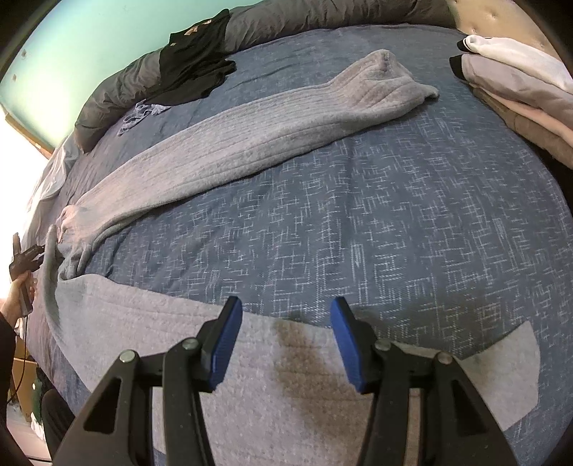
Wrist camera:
Input: So how far away from us is pixel (185, 212) in this picture (centimetres)?
Output: 25.2 cm.
Input: As seen in the photo, which lies farther from the camera: pixel (374, 250) or pixel (184, 234)?
Output: Pixel (184, 234).
Input: In the actual world, pixel (283, 343) is how far from pixel (374, 250) (centimetres)?
Output: 9.6 cm.
Input: Does pixel (283, 343) or pixel (356, 95) sit farther from the camera?
Output: Pixel (356, 95).
Input: Estimate the distance between the camera and pixel (290, 390). Measure in centimetres.
Output: 12.8 cm.
Input: Distance from pixel (290, 390) to pixel (185, 212) (centimetres)?
Output: 22.7 cm.
